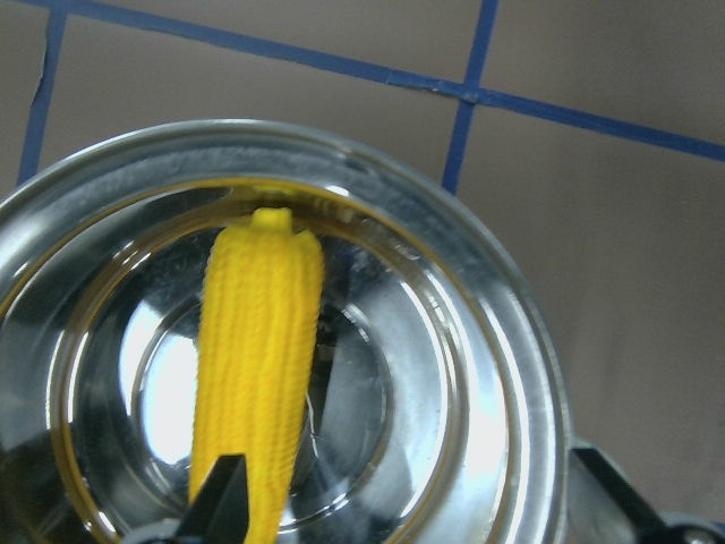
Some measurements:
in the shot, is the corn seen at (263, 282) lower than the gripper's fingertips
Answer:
No
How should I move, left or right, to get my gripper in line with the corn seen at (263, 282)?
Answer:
Left
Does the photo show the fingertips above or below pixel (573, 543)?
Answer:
Above
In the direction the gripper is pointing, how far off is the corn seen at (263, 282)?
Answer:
Approx. 68 millimetres
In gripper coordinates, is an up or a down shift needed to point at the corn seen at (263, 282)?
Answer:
Up
